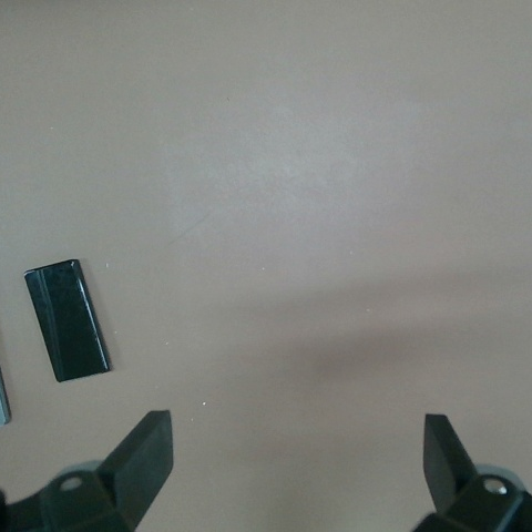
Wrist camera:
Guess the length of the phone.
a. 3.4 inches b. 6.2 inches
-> b
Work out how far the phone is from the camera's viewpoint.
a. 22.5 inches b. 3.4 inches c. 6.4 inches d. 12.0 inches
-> a
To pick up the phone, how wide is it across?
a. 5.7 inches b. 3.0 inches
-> b
